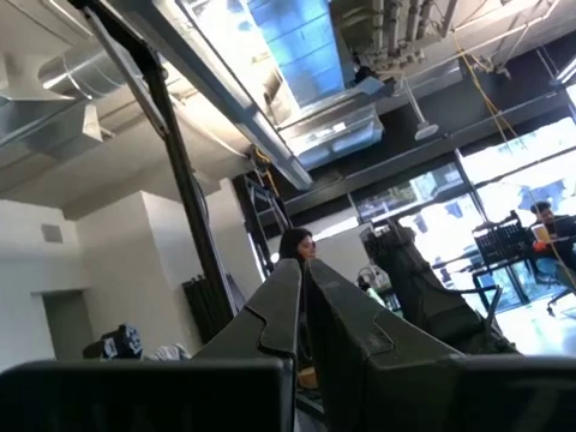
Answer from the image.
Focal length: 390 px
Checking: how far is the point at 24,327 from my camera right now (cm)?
263.5
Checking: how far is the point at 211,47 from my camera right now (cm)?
161.6
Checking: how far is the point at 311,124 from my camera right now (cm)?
300.5
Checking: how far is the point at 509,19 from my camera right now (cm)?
319.4
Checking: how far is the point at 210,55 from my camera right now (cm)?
160.7
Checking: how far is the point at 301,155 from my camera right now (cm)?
348.4
